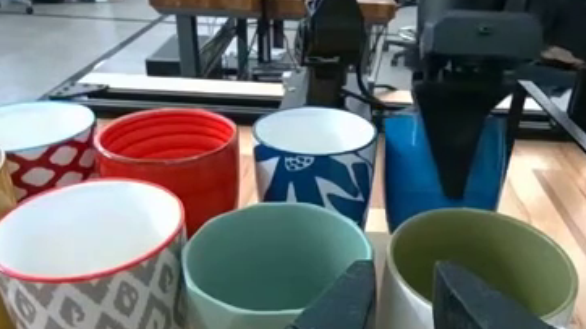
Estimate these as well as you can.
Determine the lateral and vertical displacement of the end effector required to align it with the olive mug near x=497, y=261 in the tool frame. right: 6.8 cm, then down: 8.7 cm
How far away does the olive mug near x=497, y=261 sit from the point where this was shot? 30.7 cm
